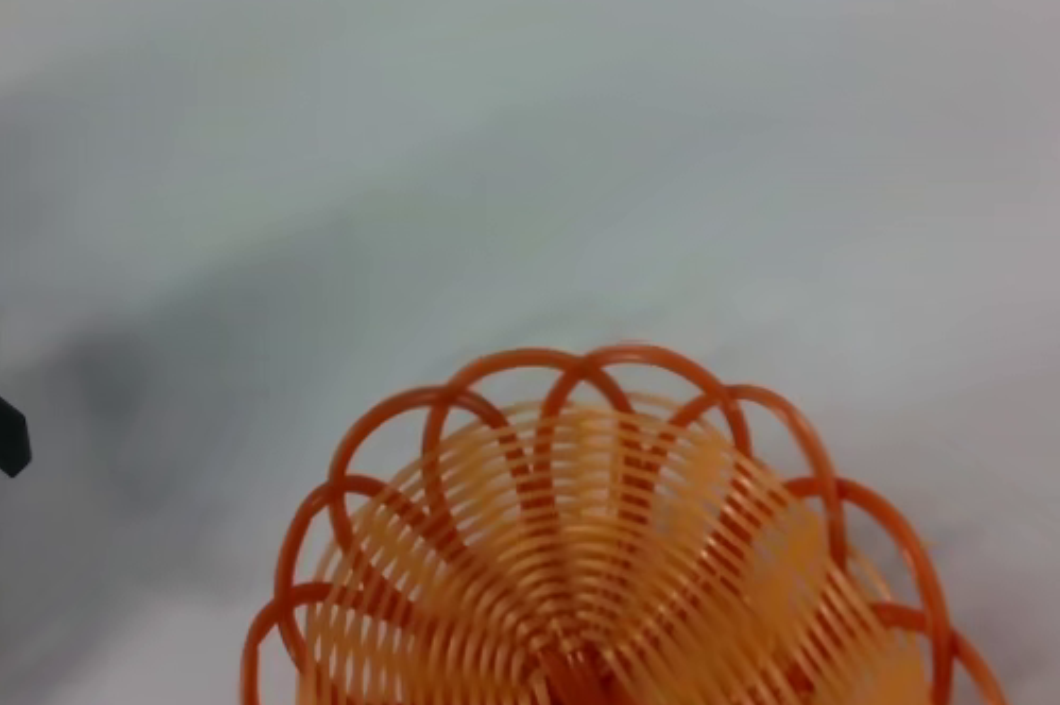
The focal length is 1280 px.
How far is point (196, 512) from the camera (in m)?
0.328
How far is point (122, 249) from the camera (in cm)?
40.0
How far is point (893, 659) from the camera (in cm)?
22.8
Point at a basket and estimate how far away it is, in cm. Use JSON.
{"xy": [585, 568], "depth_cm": 27.7}
